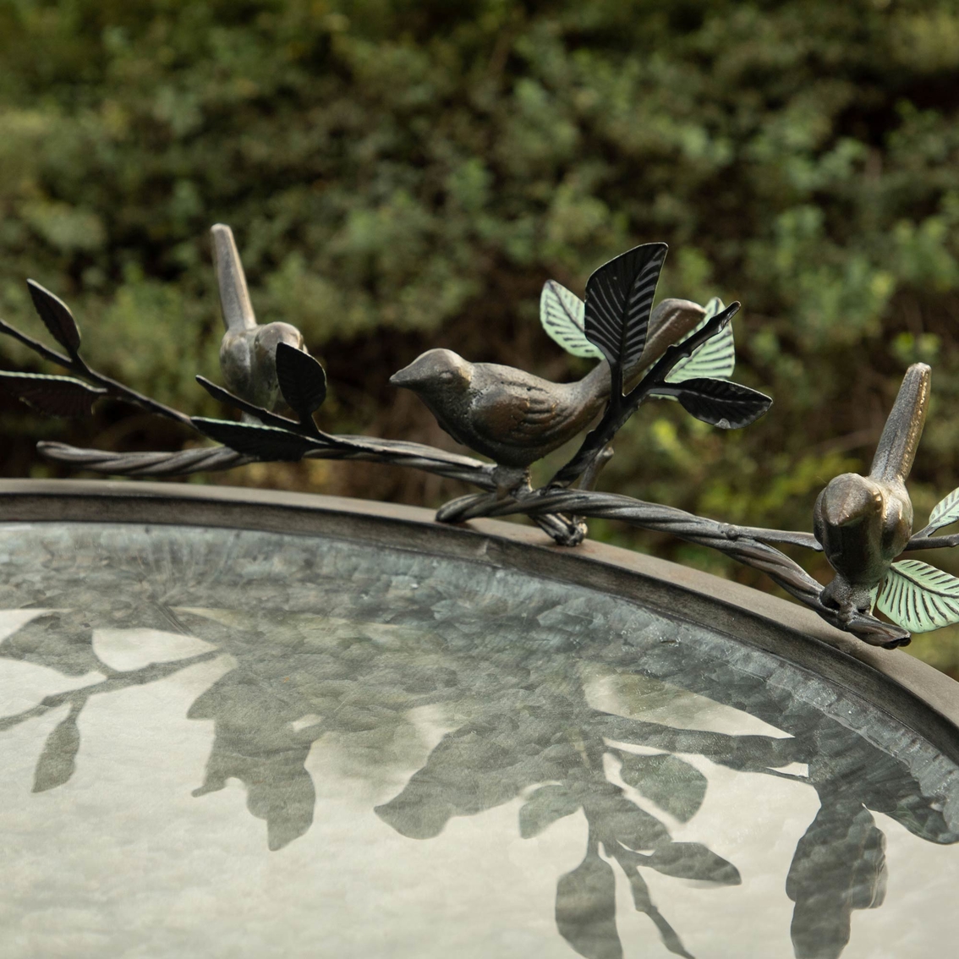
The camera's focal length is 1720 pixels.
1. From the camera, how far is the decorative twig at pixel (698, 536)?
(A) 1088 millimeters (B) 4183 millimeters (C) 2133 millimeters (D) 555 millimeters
(D)
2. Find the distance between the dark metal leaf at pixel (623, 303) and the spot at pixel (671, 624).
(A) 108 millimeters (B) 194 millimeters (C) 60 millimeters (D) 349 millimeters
(A)
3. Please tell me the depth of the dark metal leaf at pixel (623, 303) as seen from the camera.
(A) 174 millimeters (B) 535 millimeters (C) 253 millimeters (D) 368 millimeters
(B)
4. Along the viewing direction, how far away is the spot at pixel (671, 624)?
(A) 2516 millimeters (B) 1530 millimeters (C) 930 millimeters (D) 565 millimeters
(D)
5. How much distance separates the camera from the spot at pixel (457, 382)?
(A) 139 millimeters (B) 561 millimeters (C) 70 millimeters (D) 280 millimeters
(B)
